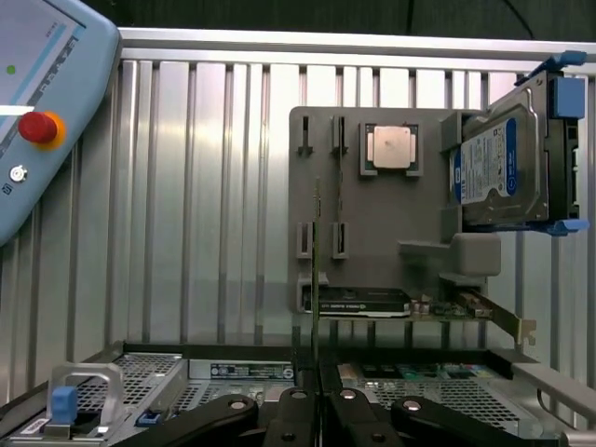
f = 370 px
Quick sanity check: the spot at pixel column 503, row 242 more than 20 cm out from the camera? Answer in JSON.
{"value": true}
Okay, the spot at pixel column 506, row 161 versus the spot at pixel column 356, row 240: which one's closer to the camera? Answer in JSON.
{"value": "spot at pixel column 506, row 161"}
From the camera, how far is the spot at pixel column 324, row 180? Answer in centimeters. Answer in JSON.
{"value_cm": 38.5}
camera to the spot at pixel column 150, row 92 distance pls
Answer in centimeters. Answer in JSON.
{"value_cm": 39.2}
